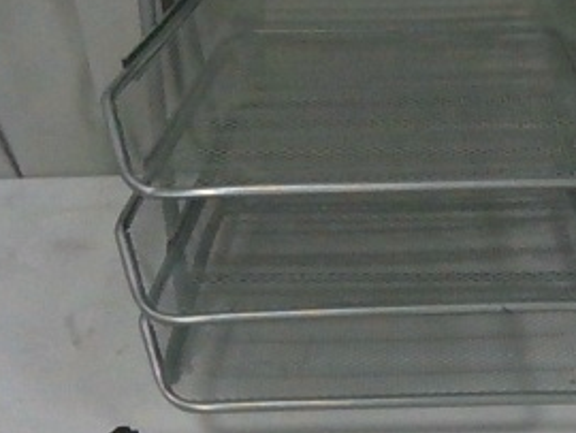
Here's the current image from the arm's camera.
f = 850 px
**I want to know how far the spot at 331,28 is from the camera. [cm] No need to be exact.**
69cm

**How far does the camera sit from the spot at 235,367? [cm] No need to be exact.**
53cm

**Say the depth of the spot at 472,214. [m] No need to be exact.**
0.64m

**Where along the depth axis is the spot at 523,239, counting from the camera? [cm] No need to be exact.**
61cm

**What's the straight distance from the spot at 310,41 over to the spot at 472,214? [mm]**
192mm

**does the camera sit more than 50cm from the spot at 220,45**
Yes

